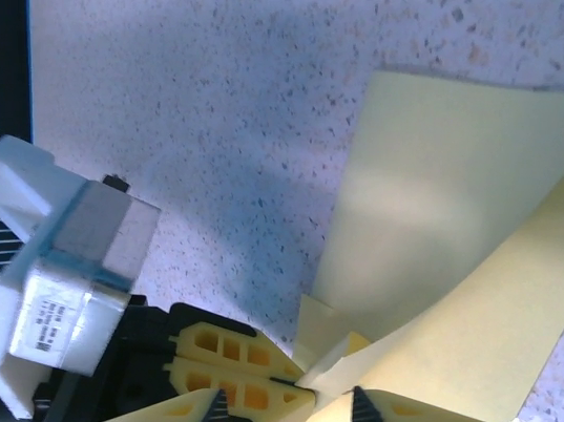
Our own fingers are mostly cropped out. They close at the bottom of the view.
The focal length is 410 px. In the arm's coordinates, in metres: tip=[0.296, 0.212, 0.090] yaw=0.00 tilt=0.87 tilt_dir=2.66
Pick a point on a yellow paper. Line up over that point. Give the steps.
Yellow paper: at (470, 357)
Going straight down, the gripper lands at: (455, 334)
Offset right in the picture ≈ 0.005 m
Offset up in the picture ≈ -0.007 m
Picture right, in the arm's axes = (cos(yaw), sin(yaw)) = (cos(0.00), sin(0.00)) = (1.000, 0.000)
Picture up, in the arm's axes = (-sin(yaw), cos(yaw)) = (0.000, 1.000)
Move = offset right × picture right + offset up × picture up = 0.005 × (1.000, 0.000) + (-0.007) × (0.000, 1.000) = (0.005, -0.007) m
New position = tip + move = (0.296, 0.212) + (0.005, -0.007) = (0.301, 0.205) m
Length of the move = √(0.005² + (-0.007)²) = 0.009 m
Lined up already (within 0.02 m)? 0.009 < 0.02, so yes
